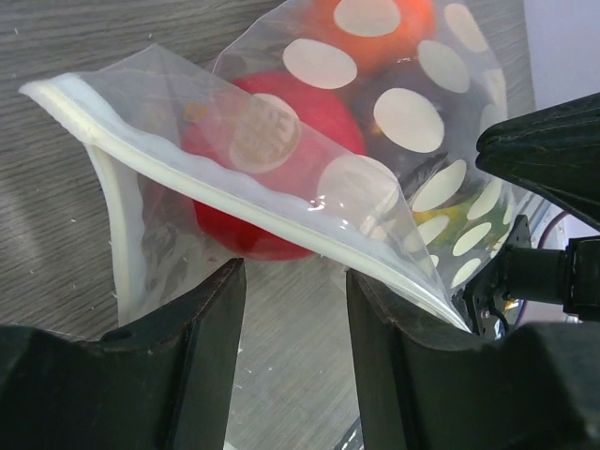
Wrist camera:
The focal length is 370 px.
How far are the fingers' ends from the red fake fruit seen at 274,149? No need to be exact. Answer: approx. 5 centimetres
